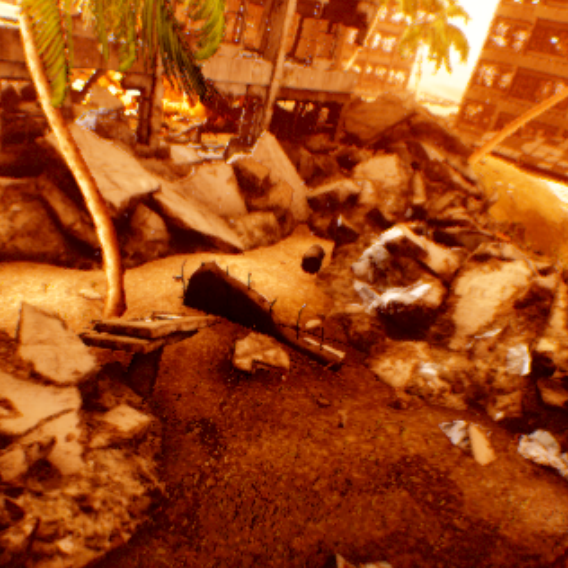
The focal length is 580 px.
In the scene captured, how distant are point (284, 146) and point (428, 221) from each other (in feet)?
21.6

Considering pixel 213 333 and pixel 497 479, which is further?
pixel 213 333

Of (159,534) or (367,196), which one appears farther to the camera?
(367,196)

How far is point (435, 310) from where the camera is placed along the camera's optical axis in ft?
45.3

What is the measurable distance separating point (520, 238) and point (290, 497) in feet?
58.9

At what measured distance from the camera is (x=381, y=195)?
20.8 meters

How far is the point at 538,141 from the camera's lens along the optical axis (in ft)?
146

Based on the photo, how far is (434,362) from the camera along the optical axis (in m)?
12.3

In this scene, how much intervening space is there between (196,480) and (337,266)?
28.2 feet

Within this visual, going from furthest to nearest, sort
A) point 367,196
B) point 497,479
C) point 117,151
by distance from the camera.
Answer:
point 367,196
point 117,151
point 497,479

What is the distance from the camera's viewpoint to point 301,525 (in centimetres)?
807

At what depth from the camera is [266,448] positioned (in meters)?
9.39

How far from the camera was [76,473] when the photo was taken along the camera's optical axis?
295 inches

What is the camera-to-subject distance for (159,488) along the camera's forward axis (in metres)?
8.12

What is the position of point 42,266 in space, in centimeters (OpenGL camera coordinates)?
(-565, 33, -1332)

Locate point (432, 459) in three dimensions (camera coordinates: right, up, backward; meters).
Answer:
(2.60, -3.13, -9.94)

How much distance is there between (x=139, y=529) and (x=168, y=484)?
0.95m

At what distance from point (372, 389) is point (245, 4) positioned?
12999 millimetres

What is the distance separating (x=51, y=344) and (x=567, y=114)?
44.3 m

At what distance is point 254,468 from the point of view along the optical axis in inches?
351

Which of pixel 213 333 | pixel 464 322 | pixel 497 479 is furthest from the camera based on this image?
pixel 464 322

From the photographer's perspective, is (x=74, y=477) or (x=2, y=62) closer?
(x=74, y=477)

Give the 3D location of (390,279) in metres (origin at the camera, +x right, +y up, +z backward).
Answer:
(2.66, -0.02, -15.05)
